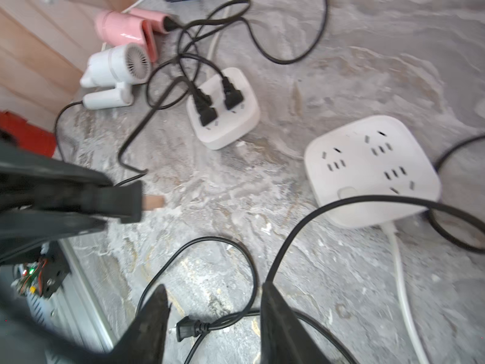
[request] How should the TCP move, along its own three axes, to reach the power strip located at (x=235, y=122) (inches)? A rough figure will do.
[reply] right by 1 inch, up by 1 inch, forward by 9 inches
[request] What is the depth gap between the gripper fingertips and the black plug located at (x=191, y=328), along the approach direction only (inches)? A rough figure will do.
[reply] 3 inches
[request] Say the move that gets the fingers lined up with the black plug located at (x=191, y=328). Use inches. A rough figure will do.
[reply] left by 1 inch, down by 7 inches
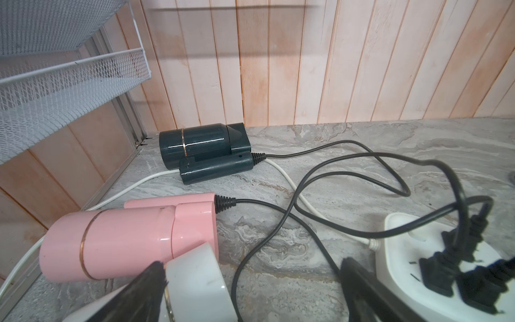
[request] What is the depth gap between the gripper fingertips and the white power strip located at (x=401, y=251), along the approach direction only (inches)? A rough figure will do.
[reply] 2 inches
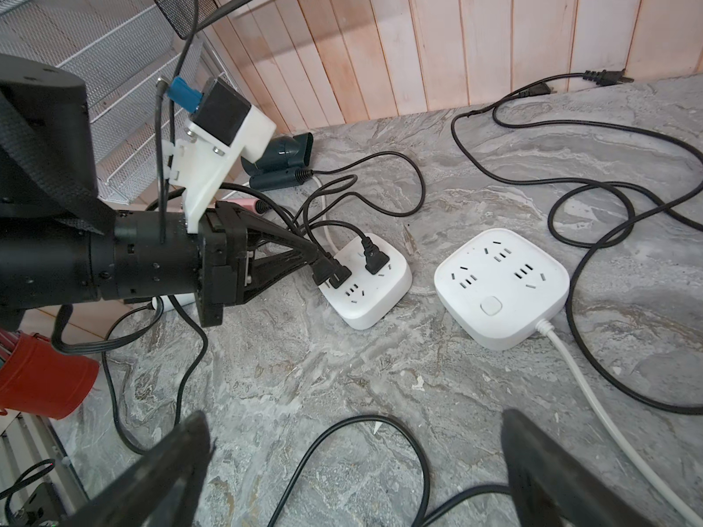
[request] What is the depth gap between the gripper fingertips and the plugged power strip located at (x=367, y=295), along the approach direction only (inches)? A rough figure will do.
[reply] 9 inches
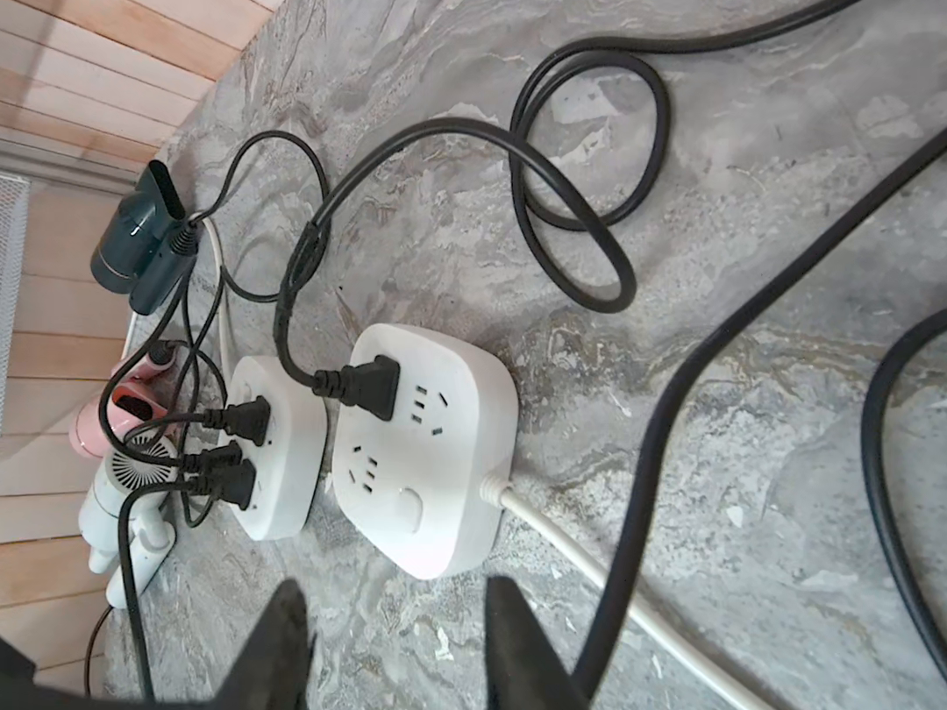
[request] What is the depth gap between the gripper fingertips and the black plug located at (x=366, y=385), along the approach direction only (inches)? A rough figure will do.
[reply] 6 inches
